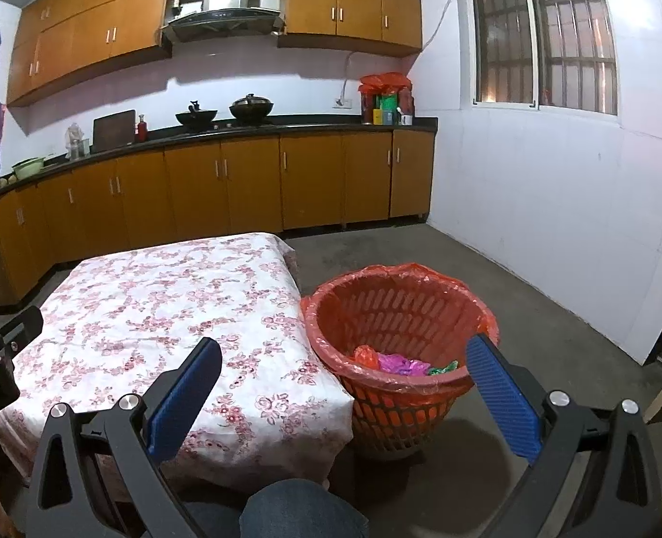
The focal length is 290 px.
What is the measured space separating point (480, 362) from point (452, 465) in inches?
28.22

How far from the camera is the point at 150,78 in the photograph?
5.321ft

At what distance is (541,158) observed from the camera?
1155 millimetres

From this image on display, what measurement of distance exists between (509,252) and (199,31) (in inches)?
102.15

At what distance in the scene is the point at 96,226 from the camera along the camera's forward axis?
4.964 ft

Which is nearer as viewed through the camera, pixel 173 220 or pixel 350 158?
pixel 173 220

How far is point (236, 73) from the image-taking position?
1838 millimetres

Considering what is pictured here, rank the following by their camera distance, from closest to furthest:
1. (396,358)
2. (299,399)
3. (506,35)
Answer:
(299,399) < (396,358) < (506,35)

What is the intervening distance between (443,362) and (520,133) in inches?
57.13

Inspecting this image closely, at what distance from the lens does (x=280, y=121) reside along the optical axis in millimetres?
2099

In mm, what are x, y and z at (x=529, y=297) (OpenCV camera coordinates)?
(1018, 162, 1267)

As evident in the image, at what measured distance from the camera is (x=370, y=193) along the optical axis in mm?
2034

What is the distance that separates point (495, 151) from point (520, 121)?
269 mm

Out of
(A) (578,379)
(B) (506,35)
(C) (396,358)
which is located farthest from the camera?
(B) (506,35)

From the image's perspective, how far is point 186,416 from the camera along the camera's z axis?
81 millimetres

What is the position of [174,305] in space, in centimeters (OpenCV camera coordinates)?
(-25.3, 6.2, 42.7)

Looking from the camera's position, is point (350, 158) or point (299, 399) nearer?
point (299, 399)

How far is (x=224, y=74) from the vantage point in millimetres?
1814

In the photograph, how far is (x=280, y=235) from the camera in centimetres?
206.3

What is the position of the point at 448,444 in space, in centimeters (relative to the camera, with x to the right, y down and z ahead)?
(30.5, 47.4, 63.9)

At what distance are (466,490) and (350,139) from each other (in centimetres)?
193.2

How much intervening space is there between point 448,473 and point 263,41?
2.737 m
